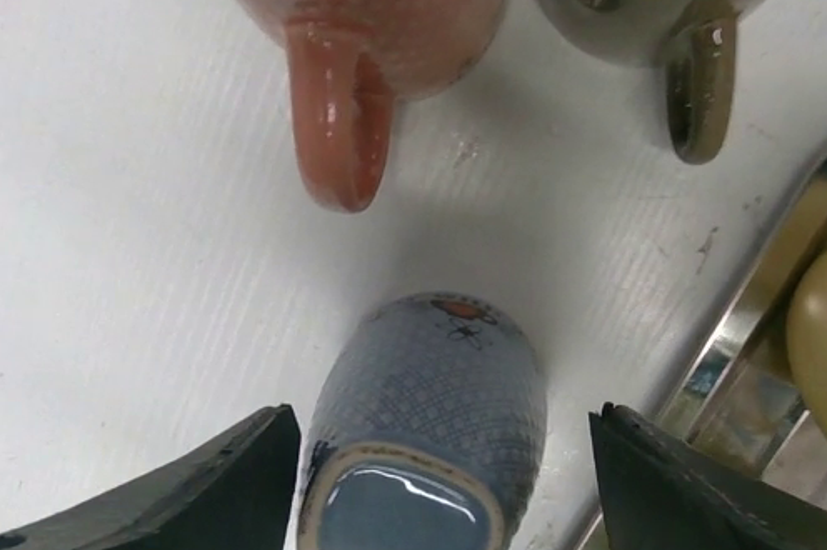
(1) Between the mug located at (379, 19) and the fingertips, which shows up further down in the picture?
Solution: The fingertips are further down in the picture.
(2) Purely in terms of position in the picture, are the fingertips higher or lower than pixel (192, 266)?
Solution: In the picture, the fingertips appear lower than pixel (192, 266).
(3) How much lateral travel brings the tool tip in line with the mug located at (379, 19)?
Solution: Approximately 12 millimetres left.
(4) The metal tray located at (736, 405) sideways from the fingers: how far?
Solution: I'd say 93 millimetres right.
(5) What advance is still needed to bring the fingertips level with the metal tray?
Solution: 35 millimetres or so.
